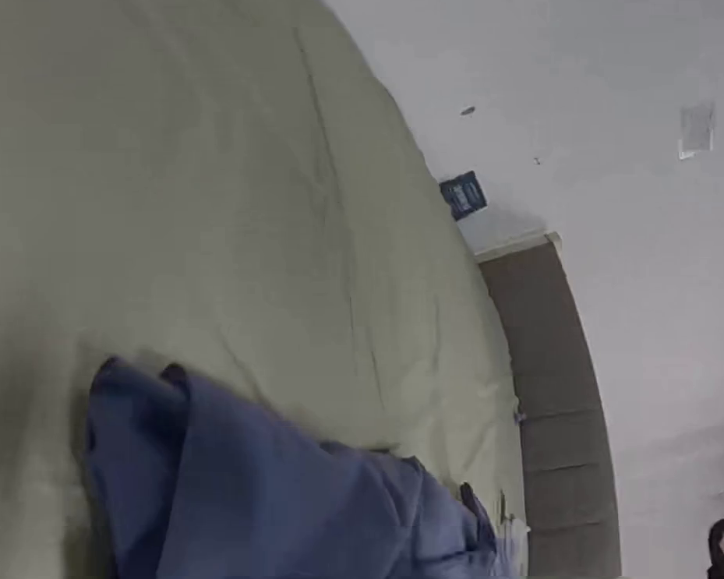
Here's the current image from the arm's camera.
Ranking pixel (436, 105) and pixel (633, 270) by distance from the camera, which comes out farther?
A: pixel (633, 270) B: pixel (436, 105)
A
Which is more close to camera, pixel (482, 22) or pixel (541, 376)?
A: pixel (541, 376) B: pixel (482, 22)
B
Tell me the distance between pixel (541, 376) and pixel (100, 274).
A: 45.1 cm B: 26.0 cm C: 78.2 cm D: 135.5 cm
D
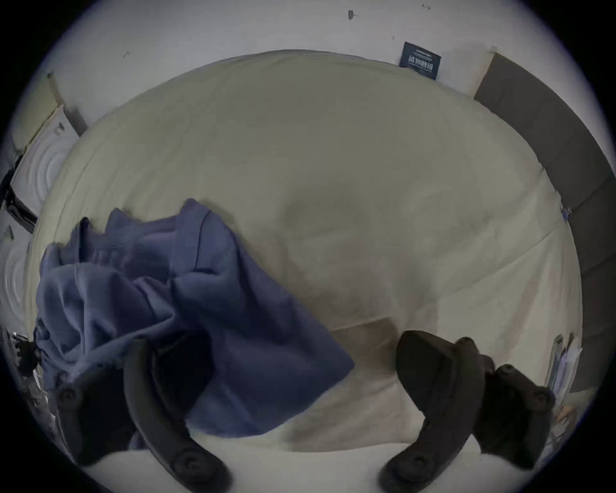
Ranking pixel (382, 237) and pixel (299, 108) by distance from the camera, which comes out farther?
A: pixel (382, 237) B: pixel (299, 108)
B
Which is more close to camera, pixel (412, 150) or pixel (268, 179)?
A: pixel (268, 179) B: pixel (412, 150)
A
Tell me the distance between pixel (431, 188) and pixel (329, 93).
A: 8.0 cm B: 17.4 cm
B
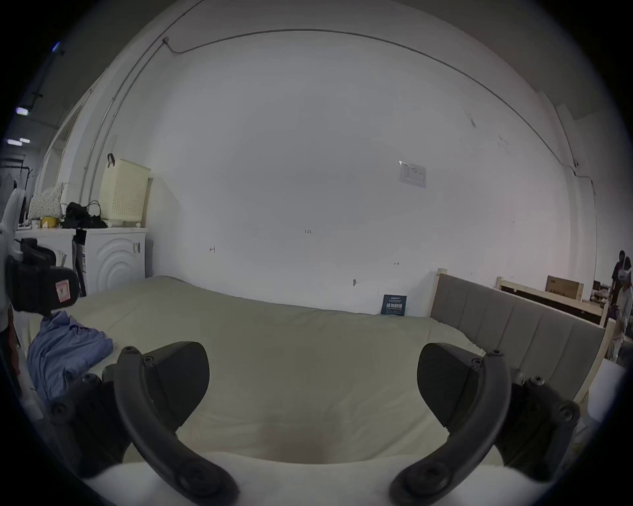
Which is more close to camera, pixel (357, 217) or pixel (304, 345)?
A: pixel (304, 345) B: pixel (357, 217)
A
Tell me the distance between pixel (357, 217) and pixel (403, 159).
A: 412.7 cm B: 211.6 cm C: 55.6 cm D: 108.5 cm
C
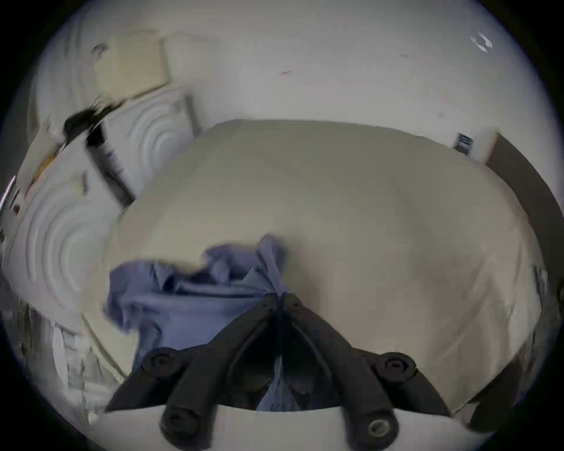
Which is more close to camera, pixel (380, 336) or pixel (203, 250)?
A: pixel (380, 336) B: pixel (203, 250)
A
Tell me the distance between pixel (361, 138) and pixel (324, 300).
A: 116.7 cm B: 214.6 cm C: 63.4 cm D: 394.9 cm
C
